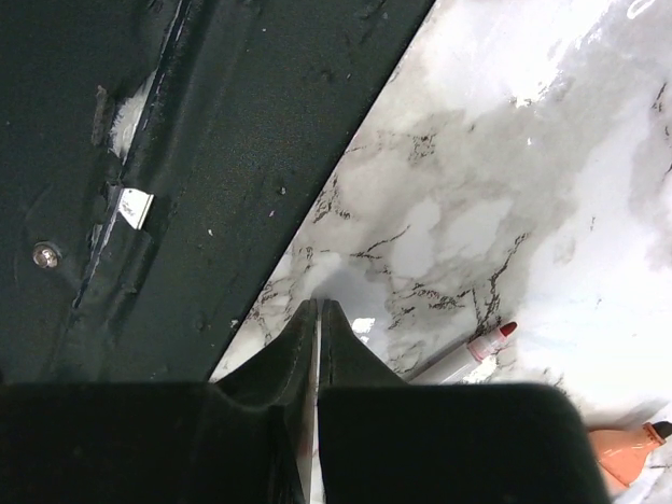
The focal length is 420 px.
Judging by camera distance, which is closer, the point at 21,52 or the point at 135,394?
the point at 135,394

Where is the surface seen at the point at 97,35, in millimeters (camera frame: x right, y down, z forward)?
(-72, -65, 126)

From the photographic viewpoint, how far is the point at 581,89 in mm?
112

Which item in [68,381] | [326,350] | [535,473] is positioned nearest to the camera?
[535,473]

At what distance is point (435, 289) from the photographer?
0.464ft

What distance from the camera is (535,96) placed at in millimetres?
115

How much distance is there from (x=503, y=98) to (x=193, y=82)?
0.091m

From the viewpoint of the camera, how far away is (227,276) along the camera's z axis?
6.05 inches

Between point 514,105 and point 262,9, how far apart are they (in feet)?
0.247

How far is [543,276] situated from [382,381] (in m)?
0.081

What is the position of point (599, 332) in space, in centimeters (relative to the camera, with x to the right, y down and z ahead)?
(8.7, 2.6, 13.7)

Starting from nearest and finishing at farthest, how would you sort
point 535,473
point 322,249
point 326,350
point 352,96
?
point 535,473
point 326,350
point 352,96
point 322,249

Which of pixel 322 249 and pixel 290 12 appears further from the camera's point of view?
pixel 322 249

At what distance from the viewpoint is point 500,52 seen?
11.2 cm

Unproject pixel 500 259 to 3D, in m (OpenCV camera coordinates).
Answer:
(0.052, 0.002, 0.134)

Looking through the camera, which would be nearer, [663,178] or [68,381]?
[663,178]

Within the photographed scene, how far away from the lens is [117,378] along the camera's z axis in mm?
182

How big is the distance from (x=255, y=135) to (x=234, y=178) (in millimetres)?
16

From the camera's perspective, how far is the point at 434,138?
4.87 inches

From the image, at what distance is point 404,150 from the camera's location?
0.126 metres

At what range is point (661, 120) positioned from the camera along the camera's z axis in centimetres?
11.2

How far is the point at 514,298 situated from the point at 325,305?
6.2 cm
